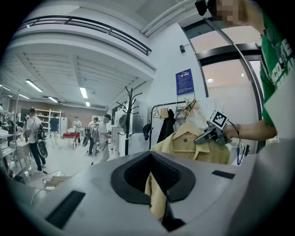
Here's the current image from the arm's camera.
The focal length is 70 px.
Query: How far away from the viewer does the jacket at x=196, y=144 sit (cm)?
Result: Its depth is about 30.6 centimeters.
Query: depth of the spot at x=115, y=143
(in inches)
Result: Looks like 57.6 inches.
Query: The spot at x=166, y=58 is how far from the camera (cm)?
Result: Estimated at 133.5 centimeters.
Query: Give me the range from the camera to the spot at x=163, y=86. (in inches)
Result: Somewhere near 54.2 inches.
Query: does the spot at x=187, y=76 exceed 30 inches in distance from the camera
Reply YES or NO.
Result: YES
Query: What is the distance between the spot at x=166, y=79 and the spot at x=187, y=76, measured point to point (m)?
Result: The distance is about 0.442 meters.
